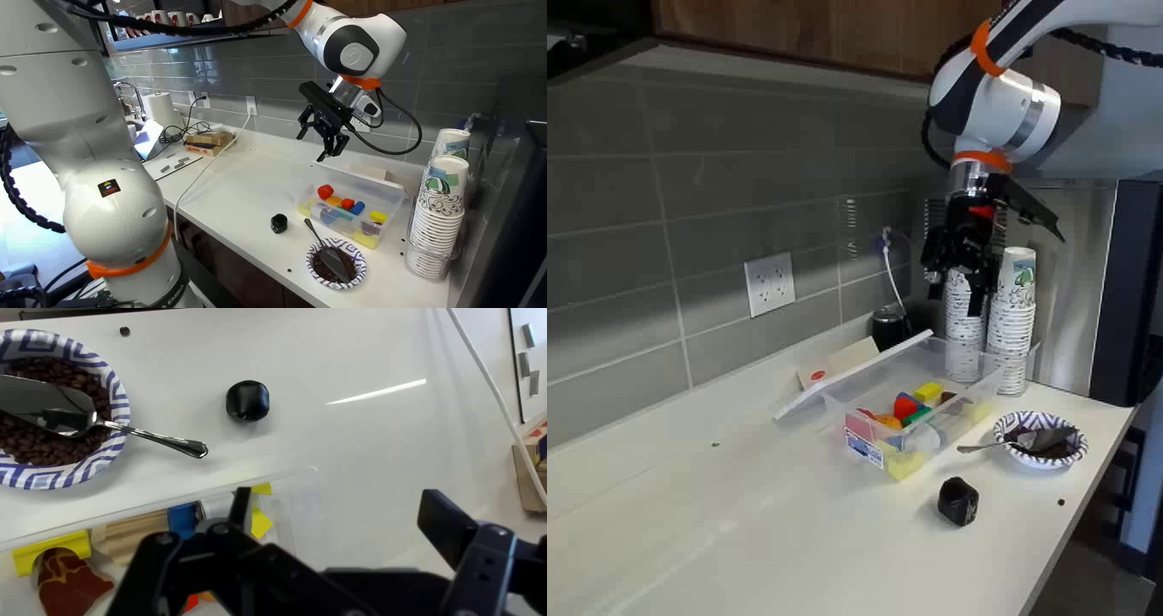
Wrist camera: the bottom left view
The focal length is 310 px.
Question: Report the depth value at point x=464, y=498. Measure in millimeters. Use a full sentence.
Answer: The depth of point x=464, y=498 is 714 mm.

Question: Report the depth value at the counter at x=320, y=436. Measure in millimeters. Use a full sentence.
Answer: The depth of the counter at x=320, y=436 is 500 mm.

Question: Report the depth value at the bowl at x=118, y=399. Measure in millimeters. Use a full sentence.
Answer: The depth of the bowl at x=118, y=399 is 324 mm.

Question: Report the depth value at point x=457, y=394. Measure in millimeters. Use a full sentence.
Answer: The depth of point x=457, y=394 is 673 mm.

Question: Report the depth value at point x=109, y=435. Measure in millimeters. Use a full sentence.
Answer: The depth of point x=109, y=435 is 331 mm.

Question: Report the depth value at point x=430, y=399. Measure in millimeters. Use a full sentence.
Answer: The depth of point x=430, y=399 is 630 mm.

